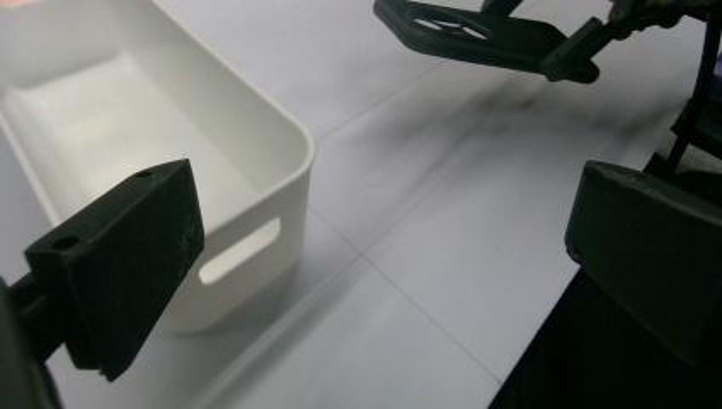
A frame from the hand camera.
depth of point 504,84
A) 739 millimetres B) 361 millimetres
B)
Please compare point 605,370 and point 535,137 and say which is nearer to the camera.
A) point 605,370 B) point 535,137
A)
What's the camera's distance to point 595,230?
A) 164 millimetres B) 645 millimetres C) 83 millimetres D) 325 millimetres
C)
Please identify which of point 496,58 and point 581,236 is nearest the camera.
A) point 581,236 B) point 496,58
A)
